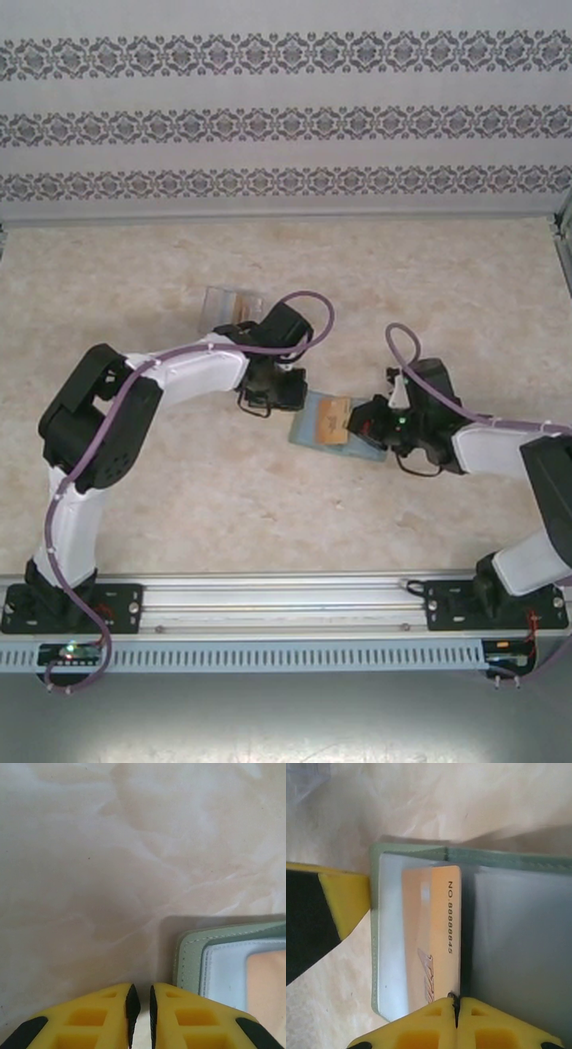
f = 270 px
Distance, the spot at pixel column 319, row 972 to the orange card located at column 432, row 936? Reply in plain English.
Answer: The spot at pixel column 319, row 972 and the orange card located at column 432, row 936 sit about 218 millimeters from each other.
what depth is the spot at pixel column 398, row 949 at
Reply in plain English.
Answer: The spot at pixel column 398, row 949 sits 144 millimeters from the camera.
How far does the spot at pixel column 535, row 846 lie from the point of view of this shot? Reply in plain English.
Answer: From the viewpoint of this photo, the spot at pixel column 535, row 846 is 84 millimeters away.
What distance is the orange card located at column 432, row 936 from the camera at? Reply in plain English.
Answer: The orange card located at column 432, row 936 sits 109 millimeters from the camera.
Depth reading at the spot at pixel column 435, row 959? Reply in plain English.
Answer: In this image, the depth of the spot at pixel column 435, row 959 is roughly 108 millimeters.
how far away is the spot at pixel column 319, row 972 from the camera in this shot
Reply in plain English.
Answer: The camera sees the spot at pixel column 319, row 972 at a depth of 287 millimeters.
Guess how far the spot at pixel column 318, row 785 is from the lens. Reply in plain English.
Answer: From the viewpoint of this photo, the spot at pixel column 318, row 785 is 225 millimeters away.
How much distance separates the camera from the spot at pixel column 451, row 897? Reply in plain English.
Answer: Judging by eye, the spot at pixel column 451, row 897 is 96 millimeters from the camera.
